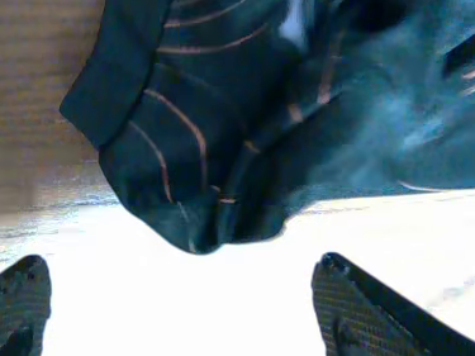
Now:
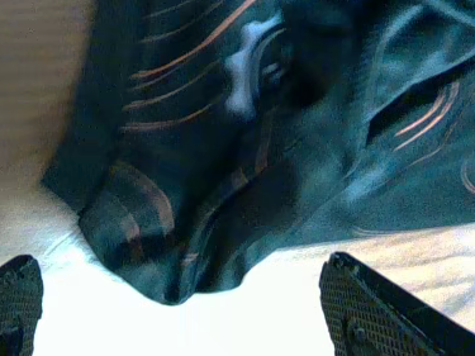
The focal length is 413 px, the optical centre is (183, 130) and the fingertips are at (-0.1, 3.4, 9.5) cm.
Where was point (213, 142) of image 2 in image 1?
[259, 73]
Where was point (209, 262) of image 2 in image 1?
[249, 209]
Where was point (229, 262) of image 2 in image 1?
[271, 210]
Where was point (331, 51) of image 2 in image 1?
out of view
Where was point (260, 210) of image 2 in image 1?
[318, 148]
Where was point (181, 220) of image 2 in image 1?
[217, 161]
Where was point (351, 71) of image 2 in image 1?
out of view
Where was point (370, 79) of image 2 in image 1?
[449, 8]
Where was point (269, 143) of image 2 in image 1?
[333, 72]
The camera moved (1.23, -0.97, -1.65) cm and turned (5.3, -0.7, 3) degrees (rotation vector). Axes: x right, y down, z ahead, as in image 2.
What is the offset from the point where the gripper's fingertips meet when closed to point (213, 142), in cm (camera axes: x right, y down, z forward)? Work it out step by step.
In image 1: (259, 73)
Lens distortion: small
Without the rotation = (259, 73) rotated by (-5.3, 0.7, -3) degrees = (261, 107)
Shift in x = 261 - 213 = 48 px
Pixels from centre = 261 - 183 = 78 px
Depth = (focal length * move right - pixels from centre * move ahead) / shift = (413 * 1.23 - 78 * (-1.65)) / 48 = (507.99 - (-128.7)) / 48 = 636.69 / 48 = 13.3 cm
Right of the camera = (x - centre x) * depth / focal length = (213 - 183) * 13.3 / 413 = 1.0 cm
Down from the camera = (y - centre y) * depth / focal length = (142 - 130) * 13.3 / 413 = 0.4 cm
Offset = (right, down, depth) - fingertips = (1.0, 0.4, 13.3) - (-0.1, 3.4, 9.5) = (1.1, -3.0, 3.8) cm
Would closing now pinch that exact spot? no
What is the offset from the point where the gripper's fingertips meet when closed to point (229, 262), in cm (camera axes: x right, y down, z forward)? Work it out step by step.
In image 1: (271, 210)
Lens distortion: small
Without the rotation = (271, 210) rotated by (-5.3, 0.7, -3) degrees = (283, 246)
Shift in x = 283 - 229 = 54 px
Pixels from centre = 283 - 183 = 100 px
Depth = (focal length * move right - pixels from centre * move ahead) / shift = (413 * 1.23 - 100 * (-1.65)) / 54 = (507.99 - (-165)) / 54 = 672.99 / 54 = 12.5 cm
Right of the camera = (x - centre x) * depth / focal length = (229 - 183) * 12.5 / 413 = 1.4 cm
Down from the camera = (y - centre y) * depth / focal length = (262 - 130) * 12.5 / 413 = 4.0 cm
Offset = (right, down, depth) - fingertips = (1.4, 4.0, 12.5) - (-0.1, 3.4, 9.5) = (1.5, 0.6, 3.0) cm
Would closing now pinch that exact spot? no
